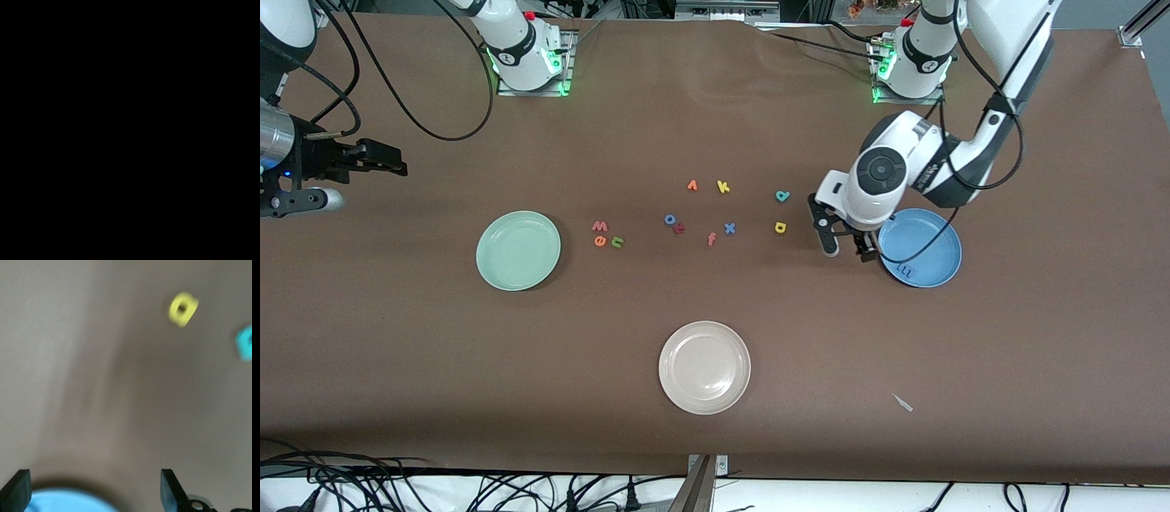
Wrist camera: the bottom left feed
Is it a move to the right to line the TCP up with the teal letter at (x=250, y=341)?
yes
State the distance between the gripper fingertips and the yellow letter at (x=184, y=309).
around 7.1in
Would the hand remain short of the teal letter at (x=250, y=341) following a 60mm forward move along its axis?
yes
